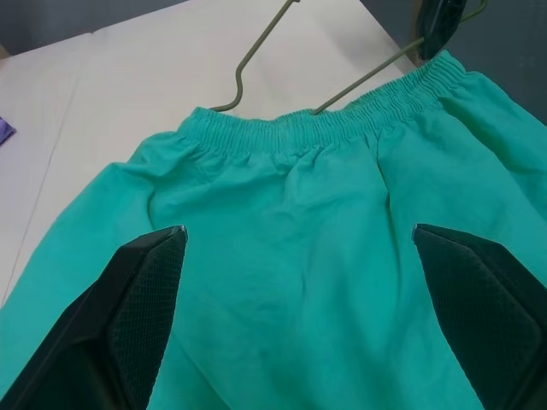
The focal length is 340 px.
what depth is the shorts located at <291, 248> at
Maybe 20.9 cm.
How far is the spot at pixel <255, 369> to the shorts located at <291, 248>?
Close to 7.1 cm.
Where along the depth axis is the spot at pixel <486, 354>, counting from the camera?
7.2 cm or so.
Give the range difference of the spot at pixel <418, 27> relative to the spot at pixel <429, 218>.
By about 9.5 cm.
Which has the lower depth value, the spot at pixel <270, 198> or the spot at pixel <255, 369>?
the spot at pixel <255, 369>
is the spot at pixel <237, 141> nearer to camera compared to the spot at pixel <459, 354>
no
